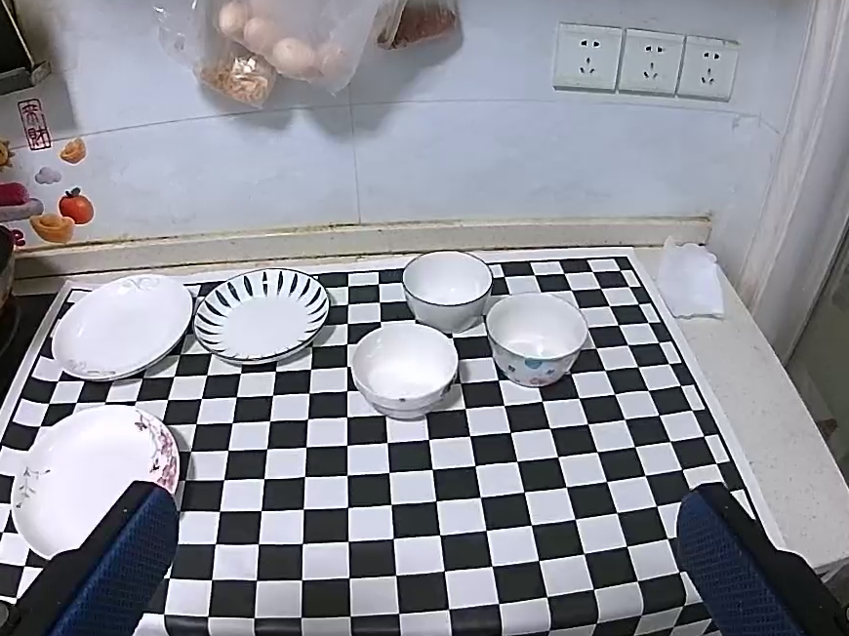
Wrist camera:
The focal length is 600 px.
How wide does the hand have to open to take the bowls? 113 millimeters
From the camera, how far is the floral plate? 563 millimeters
